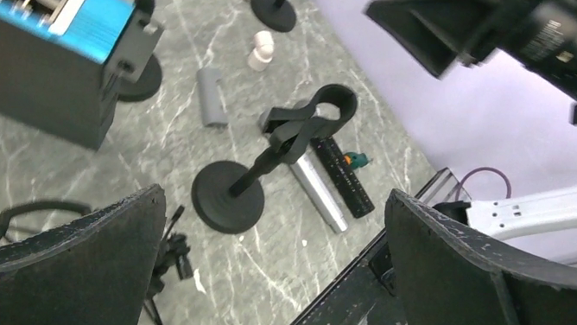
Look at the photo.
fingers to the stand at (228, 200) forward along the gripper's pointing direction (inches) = 8
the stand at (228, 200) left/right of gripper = left
